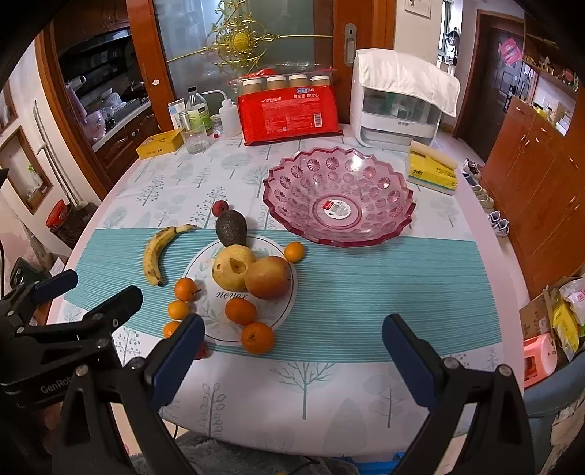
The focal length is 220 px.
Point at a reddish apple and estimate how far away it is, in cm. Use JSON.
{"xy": [267, 277], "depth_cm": 29.3}
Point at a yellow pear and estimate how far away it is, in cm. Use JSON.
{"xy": [233, 270], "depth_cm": 31.6}
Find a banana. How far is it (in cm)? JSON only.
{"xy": [157, 251], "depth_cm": 38.0}
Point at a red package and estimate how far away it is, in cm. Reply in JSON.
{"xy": [288, 114], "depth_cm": 54.5}
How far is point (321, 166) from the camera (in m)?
0.465
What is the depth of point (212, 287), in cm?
35.6
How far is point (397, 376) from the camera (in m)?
0.258
